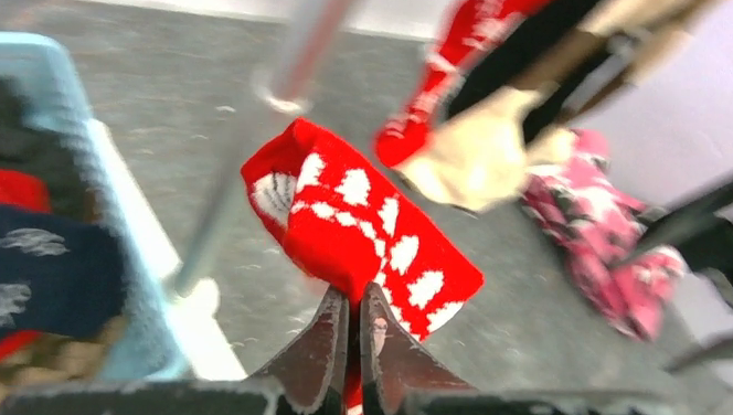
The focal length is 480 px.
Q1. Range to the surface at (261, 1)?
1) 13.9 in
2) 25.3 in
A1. 2

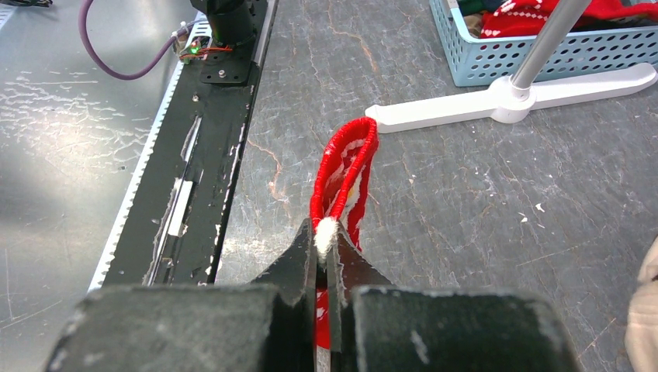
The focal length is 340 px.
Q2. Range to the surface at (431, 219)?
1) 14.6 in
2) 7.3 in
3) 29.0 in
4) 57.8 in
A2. 1

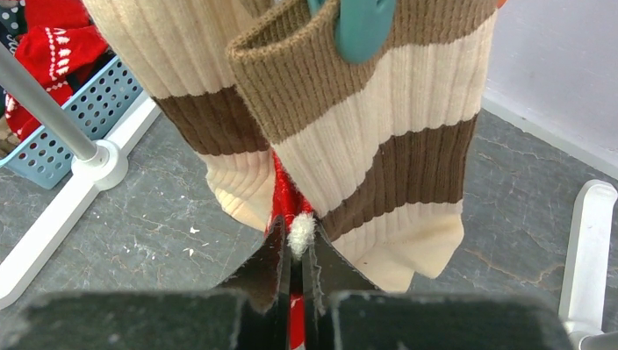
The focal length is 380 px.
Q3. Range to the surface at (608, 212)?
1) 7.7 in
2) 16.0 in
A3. 2

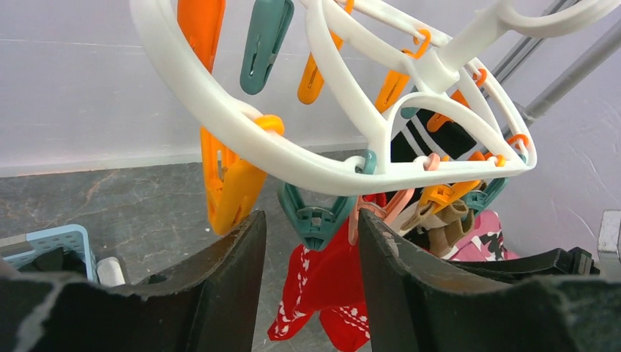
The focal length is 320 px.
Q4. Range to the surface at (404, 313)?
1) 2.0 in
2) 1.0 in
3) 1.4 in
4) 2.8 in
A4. 4

